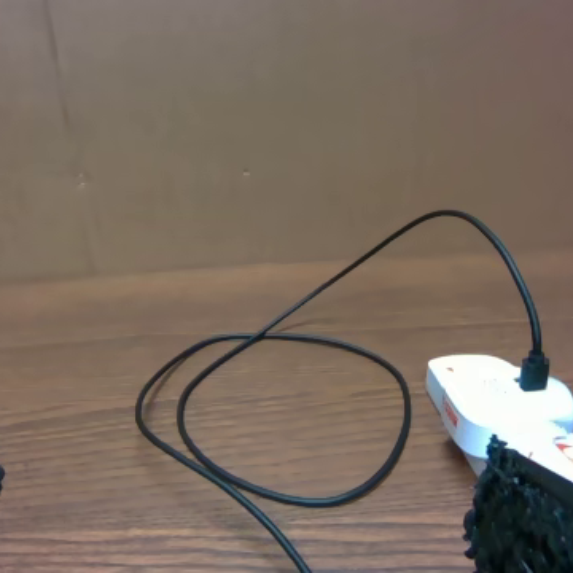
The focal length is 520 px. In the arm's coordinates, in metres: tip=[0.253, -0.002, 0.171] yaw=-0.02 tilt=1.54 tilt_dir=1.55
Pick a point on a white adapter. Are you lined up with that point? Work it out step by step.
White adapter: pixel (486, 408)
Spot straight below the gripper: below the picture
Gap right in the picture ≈ 0.136 m
Gap up in the picture ≈ 0.165 m
Picture right, in the arm's axes = (cos(yaw), sin(yaw)) = (cos(-0.02), sin(-0.02)) = (1.000, -0.020)
Picture up, in the arm's axes = (-sin(yaw), cos(yaw)) = (0.020, 1.000)
Move = gap right × picture right + gap up × picture up = 0.136 × (1.000, -0.020) + 0.165 × (0.020, 1.000) = (0.139, 0.162) m
Target = tip + move = (0.253, -0.002) + (0.139, 0.162) = (0.392, 0.160) m
Distance to move = √(0.139² + 0.162²) = 0.213 m
Lined up (within 0.02 m)? 0.213 ≥ 0.02, so no
